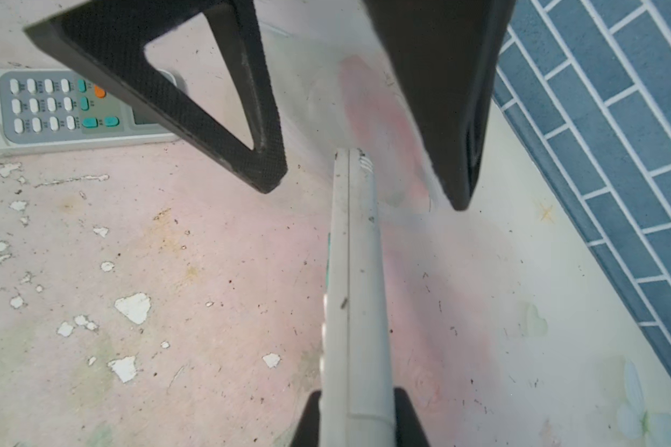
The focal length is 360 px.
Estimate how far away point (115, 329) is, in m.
0.24
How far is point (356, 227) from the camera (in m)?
0.12
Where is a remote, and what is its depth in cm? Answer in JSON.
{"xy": [5, 111], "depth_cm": 23.9}
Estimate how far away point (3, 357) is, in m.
0.21
